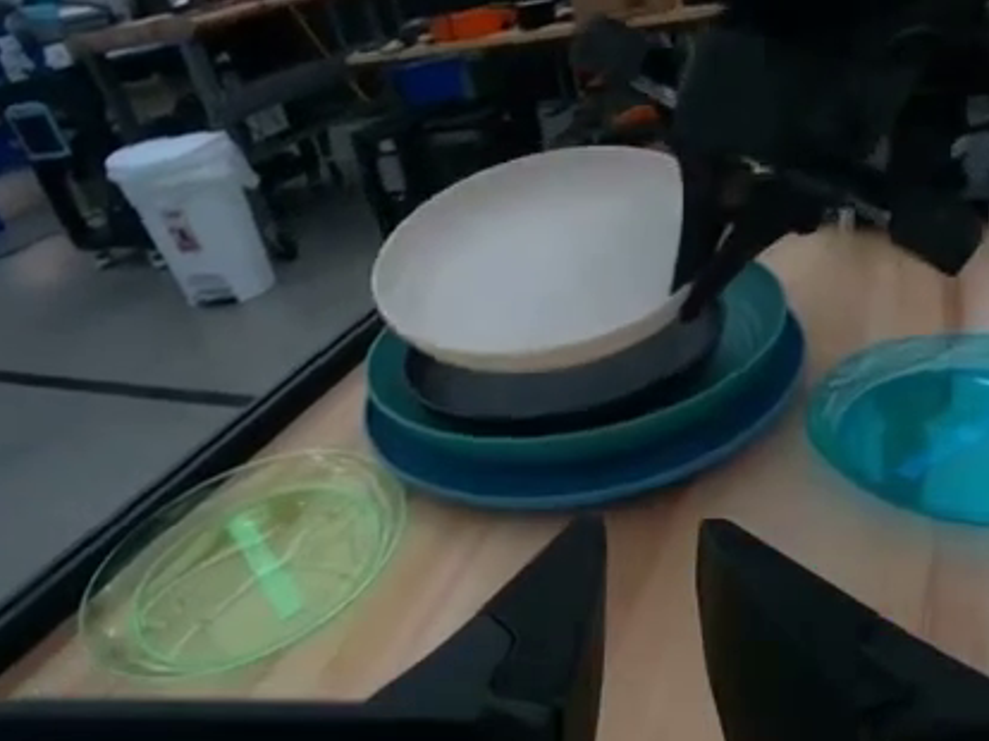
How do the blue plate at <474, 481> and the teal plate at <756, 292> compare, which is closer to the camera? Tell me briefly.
The closer one is the blue plate.
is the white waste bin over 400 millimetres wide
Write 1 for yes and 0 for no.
1
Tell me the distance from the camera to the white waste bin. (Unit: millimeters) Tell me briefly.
Roughly 3181 millimetres from the viewpoint.
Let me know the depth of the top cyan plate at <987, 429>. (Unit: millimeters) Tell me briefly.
Around 374 millimetres.
